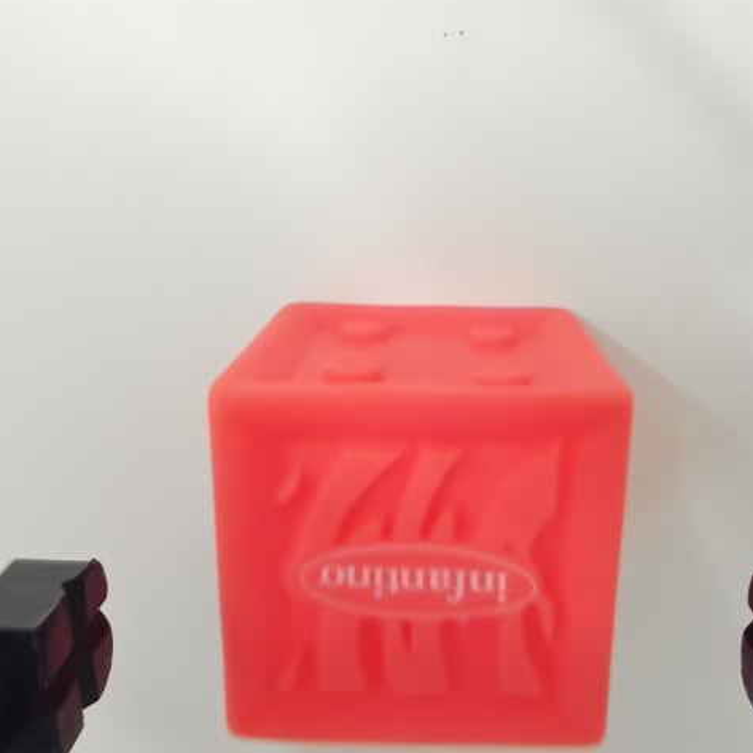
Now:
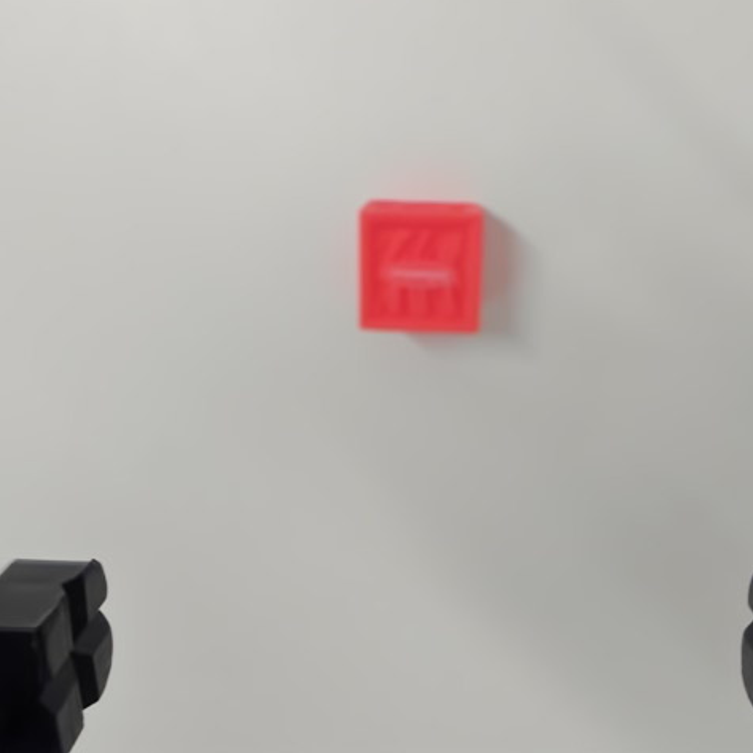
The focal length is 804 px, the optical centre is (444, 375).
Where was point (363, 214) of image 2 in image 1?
[224, 397]
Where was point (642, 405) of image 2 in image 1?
out of view
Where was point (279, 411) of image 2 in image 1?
out of view
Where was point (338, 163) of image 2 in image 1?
[193, 205]
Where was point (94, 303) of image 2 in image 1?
out of view
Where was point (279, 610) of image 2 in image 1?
out of view
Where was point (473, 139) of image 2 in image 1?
[569, 139]
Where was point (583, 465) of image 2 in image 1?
out of view
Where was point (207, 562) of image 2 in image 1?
out of view
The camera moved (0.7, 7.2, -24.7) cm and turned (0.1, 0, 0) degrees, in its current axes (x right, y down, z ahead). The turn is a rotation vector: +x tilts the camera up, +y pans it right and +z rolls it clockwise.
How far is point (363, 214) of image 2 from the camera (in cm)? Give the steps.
Match in image 1: (224, 397)
Lens distortion: small
With the camera's turn undone = (224, 397) rotated by (-0.1, 0, 0) degrees = (224, 398)
Disparity in y = 398 - 214 = 184 px
Pixels from centre = 398 - 375 = 23 px
Depth = (focal length * move down - pixels from centre * move ahead) / disparity = (804 * 7.2 - 23 * (-24.7)) / 184 = (5788.8 - (-568.1)) / 184 = 6356.9 / 184 = 34.5 cm
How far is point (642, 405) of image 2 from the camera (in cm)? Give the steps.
Match in image 1: out of view, so can't triangulate
Estimated depth ~ 42.4 cm
